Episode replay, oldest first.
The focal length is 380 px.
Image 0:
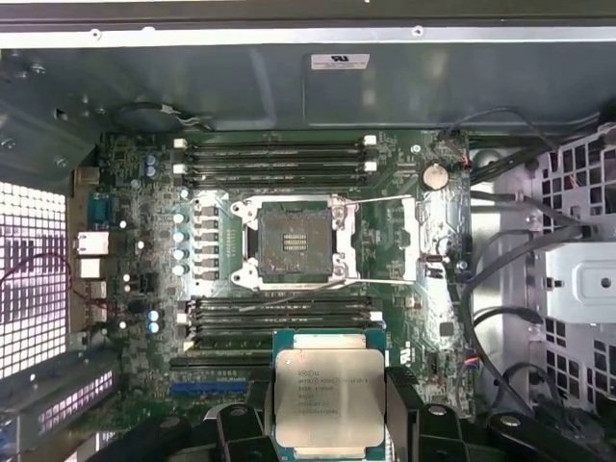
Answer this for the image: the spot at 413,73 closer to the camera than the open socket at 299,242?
Yes.

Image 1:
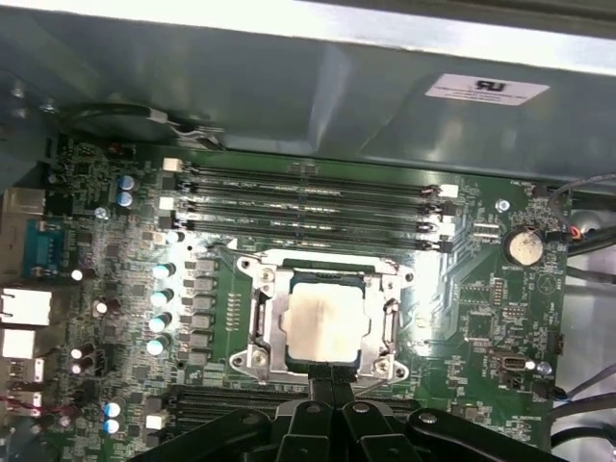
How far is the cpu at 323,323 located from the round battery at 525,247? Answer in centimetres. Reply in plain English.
Taking depth into account, the cpu at 323,323 and the round battery at 525,247 are 12.6 cm apart.

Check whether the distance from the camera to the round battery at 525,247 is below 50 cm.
Yes.

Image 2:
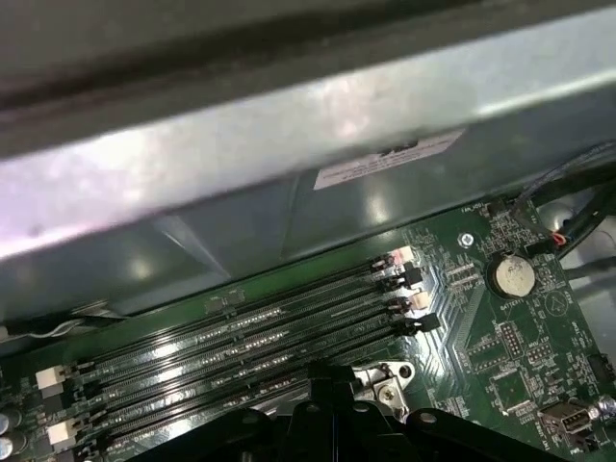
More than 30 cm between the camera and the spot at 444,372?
No.

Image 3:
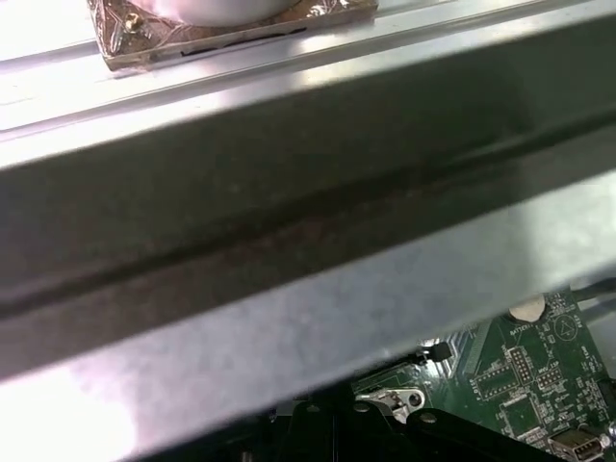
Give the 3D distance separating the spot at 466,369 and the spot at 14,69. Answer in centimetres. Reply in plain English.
Between the spot at 466,369 and the spot at 14,69, the distance is 27.7 cm.

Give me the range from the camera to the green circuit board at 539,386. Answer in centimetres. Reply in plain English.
The distance from the camera to the green circuit board at 539,386 is 18.0 cm.

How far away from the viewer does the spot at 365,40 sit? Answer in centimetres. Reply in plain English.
Relative to the camera, the spot at 365,40 sits at a depth of 22.4 cm.

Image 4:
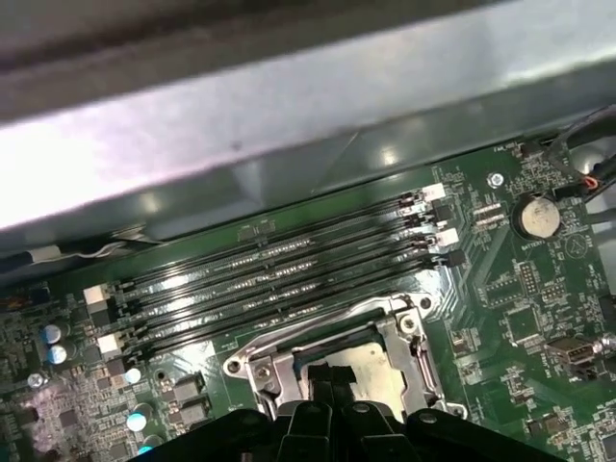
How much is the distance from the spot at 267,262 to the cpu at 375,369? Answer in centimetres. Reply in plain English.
The segment joining the spot at 267,262 and the cpu at 375,369 has a length of 7.0 cm.

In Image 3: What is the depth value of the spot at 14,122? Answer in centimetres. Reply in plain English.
The depth of the spot at 14,122 is 19.6 cm.

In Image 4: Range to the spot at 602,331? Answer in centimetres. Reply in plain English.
The distance between the camera and the spot at 602,331 comes out to 19.4 cm.

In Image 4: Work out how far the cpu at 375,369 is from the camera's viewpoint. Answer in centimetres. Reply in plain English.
Looking through the camera, the cpu at 375,369 is about 17.4 cm away.

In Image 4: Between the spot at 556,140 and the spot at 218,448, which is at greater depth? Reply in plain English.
Between the spot at 556,140 and the spot at 218,448, the object deeper in the scene is the spot at 556,140.

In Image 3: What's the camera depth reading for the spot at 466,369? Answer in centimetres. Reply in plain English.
The z-distance from the camera to the spot at 466,369 is 17.7 cm.

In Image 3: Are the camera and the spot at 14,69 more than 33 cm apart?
No.

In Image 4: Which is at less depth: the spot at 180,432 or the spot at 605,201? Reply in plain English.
From the camera's viewpoint, the closer of the spot at 180,432 and the spot at 605,201 is the spot at 180,432.

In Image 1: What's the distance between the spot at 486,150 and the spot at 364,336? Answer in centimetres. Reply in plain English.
Between the spot at 486,150 and the spot at 364,336, the distance is 11.7 cm.

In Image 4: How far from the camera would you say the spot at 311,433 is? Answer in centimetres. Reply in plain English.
The spot at 311,433 lies at roughly 9.7 cm from the camera.

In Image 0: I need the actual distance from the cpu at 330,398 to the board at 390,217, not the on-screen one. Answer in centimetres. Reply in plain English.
Going straight from the cpu at 330,398 to the board at 390,217 covers 19.2 cm.

